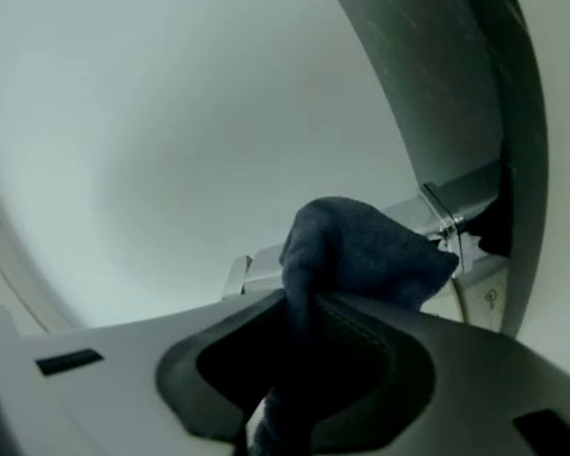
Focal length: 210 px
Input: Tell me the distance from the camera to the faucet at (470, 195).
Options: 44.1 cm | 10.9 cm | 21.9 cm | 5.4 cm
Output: 10.9 cm
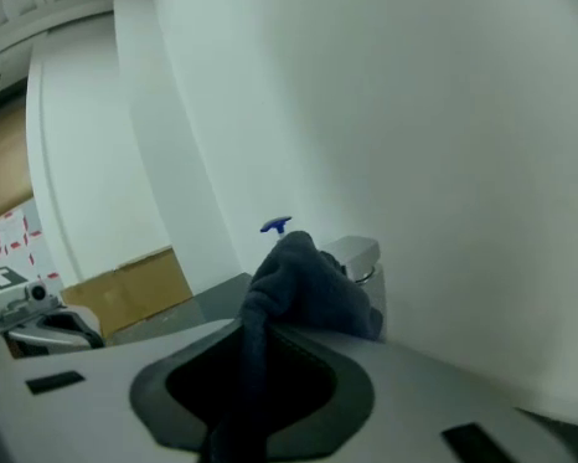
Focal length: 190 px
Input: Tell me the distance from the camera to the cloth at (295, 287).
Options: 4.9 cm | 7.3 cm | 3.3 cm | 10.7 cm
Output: 10.7 cm
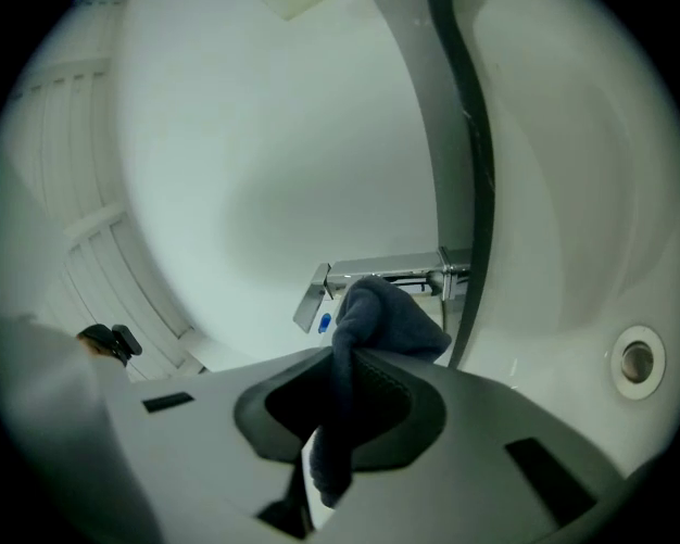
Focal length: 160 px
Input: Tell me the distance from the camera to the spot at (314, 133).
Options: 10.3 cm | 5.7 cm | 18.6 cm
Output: 18.6 cm
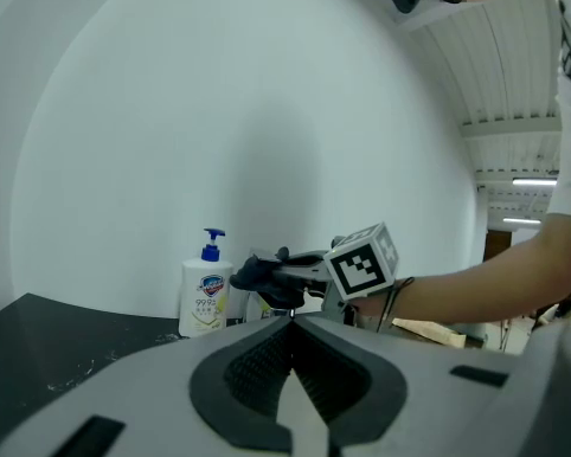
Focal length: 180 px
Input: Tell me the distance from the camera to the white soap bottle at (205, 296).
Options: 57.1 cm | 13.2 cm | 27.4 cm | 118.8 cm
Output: 27.4 cm
